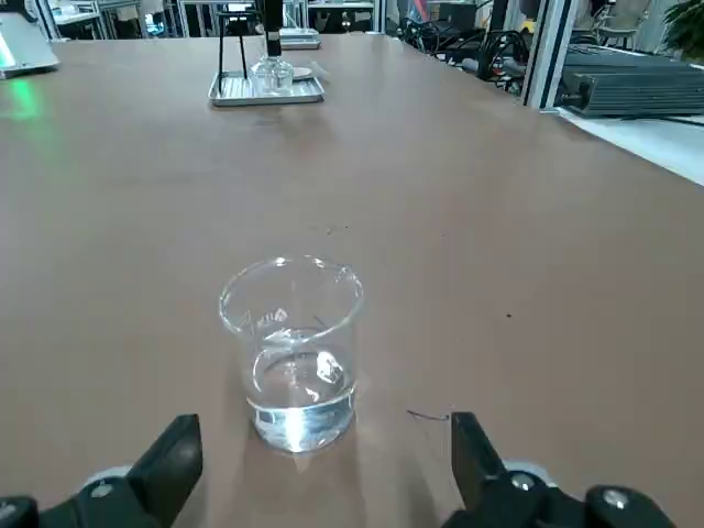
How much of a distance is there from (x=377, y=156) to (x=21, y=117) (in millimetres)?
569

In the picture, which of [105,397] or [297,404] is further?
[105,397]

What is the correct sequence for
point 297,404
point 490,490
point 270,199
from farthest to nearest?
point 270,199
point 297,404
point 490,490

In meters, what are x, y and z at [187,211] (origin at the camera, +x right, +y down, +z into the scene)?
(-0.153, -0.050, 0.391)

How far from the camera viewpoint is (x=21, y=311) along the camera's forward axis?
0.272 m

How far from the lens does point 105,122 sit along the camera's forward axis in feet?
2.063

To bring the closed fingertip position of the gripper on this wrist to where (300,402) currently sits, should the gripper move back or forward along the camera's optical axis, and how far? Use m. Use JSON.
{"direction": "forward", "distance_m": 0.038}

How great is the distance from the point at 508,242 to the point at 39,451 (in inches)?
13.00

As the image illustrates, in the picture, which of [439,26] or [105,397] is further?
[439,26]

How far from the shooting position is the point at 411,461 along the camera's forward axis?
19.0 cm

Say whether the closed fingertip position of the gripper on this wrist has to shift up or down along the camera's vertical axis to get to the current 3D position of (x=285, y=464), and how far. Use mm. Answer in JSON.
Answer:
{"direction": "down", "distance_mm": 34}

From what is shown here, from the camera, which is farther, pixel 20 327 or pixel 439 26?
pixel 439 26

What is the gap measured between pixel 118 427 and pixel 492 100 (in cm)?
75.6

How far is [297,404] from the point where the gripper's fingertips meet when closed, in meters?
0.044

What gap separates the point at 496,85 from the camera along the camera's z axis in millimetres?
880

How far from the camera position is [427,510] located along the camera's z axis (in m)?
0.172

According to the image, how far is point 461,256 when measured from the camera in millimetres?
332

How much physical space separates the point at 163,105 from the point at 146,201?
0.394 m

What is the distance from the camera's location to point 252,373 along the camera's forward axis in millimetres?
201

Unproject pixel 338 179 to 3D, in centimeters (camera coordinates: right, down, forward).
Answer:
(-1.6, -9.2, 45.4)

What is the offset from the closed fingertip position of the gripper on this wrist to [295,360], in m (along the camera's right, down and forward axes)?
(-0.019, -0.010, 0.045)

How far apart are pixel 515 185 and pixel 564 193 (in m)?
0.049

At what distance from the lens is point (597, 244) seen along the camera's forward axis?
13.73 inches

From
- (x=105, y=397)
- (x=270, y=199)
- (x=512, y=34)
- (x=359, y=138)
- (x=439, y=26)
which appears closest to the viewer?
(x=105, y=397)

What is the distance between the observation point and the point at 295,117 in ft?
2.154

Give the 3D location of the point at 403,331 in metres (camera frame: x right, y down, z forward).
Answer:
(0.030, 0.040, 0.261)

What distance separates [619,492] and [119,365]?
9.32 inches
